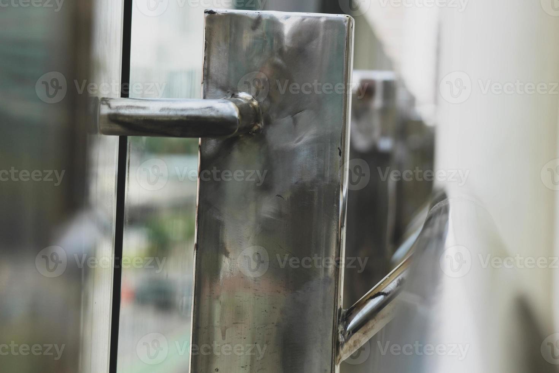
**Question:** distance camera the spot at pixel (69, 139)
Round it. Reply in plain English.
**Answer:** The depth at the spot at pixel (69, 139) is 43 cm.

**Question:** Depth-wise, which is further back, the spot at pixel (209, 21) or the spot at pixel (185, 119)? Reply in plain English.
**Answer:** Measured from the camera, the farther of the spot at pixel (209, 21) and the spot at pixel (185, 119) is the spot at pixel (209, 21).

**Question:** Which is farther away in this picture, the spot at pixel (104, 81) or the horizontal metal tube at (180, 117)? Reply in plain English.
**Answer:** In this photo, of the spot at pixel (104, 81) and the horizontal metal tube at (180, 117), the more distant one is the spot at pixel (104, 81).

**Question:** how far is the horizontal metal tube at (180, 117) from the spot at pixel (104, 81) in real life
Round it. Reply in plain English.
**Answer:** The actual distance between the spot at pixel (104, 81) and the horizontal metal tube at (180, 117) is close to 16 cm.

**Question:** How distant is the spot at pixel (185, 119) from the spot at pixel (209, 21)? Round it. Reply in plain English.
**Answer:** The 3D distance between the spot at pixel (209, 21) and the spot at pixel (185, 119) comes to 10 cm.

